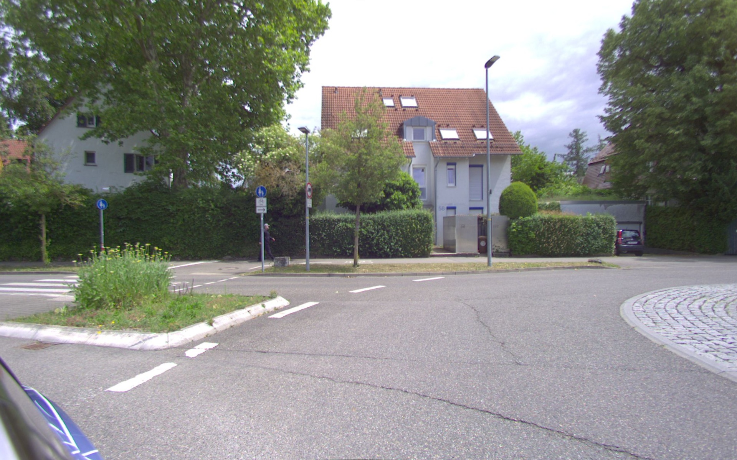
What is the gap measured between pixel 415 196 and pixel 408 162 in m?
7.30

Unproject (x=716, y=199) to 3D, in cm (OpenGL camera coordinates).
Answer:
(1860, 152, -2013)

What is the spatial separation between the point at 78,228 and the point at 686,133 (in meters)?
32.4

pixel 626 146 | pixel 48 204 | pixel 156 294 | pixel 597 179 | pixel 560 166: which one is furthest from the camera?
pixel 560 166

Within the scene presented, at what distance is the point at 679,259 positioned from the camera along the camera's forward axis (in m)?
19.0

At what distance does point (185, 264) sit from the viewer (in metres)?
17.4

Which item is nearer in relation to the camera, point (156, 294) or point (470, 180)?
point (156, 294)

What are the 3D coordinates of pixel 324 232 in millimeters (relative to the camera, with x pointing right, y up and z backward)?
(-1866, -204, -18932)

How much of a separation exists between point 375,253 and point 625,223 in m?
18.4

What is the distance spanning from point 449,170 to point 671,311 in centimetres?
1859

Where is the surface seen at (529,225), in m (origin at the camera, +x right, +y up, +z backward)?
(8.54, 0.15, -19.58)

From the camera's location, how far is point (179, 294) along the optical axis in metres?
9.66

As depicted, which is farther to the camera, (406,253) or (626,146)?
(626,146)

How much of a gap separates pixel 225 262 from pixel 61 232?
7.55 m

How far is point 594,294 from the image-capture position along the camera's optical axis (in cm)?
891

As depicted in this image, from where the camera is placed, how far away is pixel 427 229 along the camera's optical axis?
758 inches

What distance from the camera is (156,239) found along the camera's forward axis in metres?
18.1

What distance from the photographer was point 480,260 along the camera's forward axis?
18.9 m

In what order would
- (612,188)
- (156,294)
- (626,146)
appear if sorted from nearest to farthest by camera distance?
(156,294)
(626,146)
(612,188)

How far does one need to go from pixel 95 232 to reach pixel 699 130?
108 ft

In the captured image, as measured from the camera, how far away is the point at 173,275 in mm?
8115

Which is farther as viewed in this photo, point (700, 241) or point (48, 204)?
point (700, 241)

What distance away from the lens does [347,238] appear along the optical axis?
62.5ft
